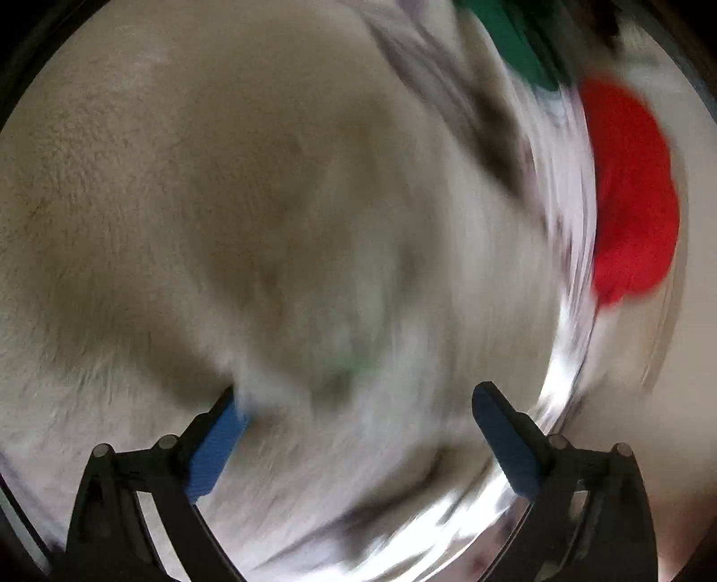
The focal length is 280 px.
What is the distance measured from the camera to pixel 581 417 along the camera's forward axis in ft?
4.43
